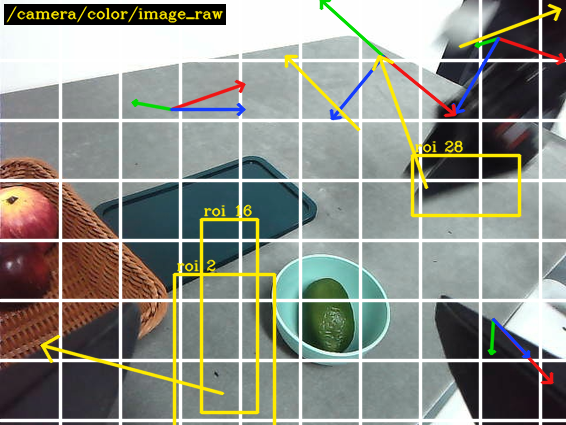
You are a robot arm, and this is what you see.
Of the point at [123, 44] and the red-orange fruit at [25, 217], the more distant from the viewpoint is the point at [123, 44].
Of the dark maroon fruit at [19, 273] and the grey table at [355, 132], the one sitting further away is the grey table.
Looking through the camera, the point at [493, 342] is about 92 mm away.
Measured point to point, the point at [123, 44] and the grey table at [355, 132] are 474 mm apart.
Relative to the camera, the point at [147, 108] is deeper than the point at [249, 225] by 182 mm.
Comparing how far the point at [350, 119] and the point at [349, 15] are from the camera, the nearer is the point at [350, 119].
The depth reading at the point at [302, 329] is 420 mm.
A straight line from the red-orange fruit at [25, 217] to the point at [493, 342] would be 437 mm long.
